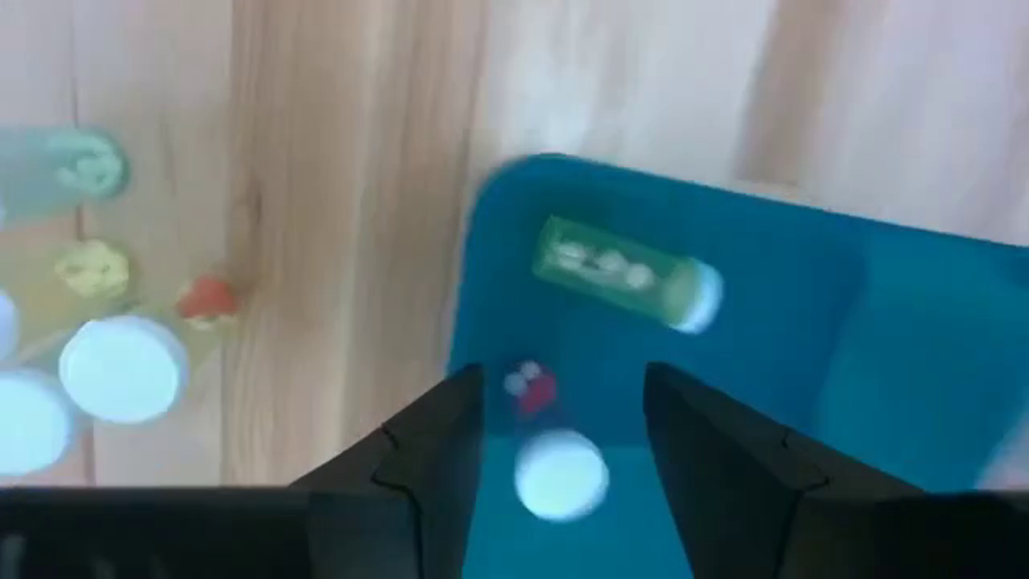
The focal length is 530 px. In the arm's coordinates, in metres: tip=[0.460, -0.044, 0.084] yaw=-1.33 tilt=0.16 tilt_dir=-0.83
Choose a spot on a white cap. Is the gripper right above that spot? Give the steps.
White cap: at (122, 354)
Going straight down, the gripper lands at: (513, 273)
Error right in the picture ≈ -0.104 m
Error up in the picture ≈ -0.001 m
Picture right, in the arm's axes = (cos(yaw), sin(yaw)) = (cos(-1.33), sin(-1.33)) = (0.238, -0.971)
Picture up, in the arm's axes = (-sin(yaw), cos(yaw)) = (0.971, 0.238)
Move = error right × picture right + error up × picture up = -0.104 × (0.238, -0.971) + (-0.001) × (0.971, 0.238) = (-0.026, 0.101) m
New position = tip + move = (0.460, -0.044) + (-0.026, 0.101) = (0.434, 0.057) m
Length of the move = √((-0.026)² + 0.101²) = 0.104 m
Lined up (within 0.02 m)? 0.104 ≥ 0.02, so no
